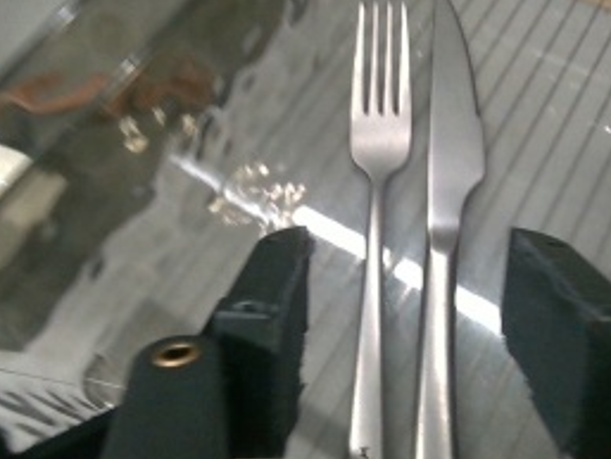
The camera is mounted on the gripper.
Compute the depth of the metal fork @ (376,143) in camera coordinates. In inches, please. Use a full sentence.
From where the picture was taken, the metal fork @ (376,143) is about 7.8 in away.
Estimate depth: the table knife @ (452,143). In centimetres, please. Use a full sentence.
The distance between the lens and the table knife @ (452,143) is 19.5 cm.
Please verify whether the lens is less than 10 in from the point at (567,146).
yes
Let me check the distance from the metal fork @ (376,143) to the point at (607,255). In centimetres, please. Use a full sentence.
The Euclidean distance from the metal fork @ (376,143) to the point at (607,255) measures 9.3 cm.
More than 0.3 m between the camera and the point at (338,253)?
no
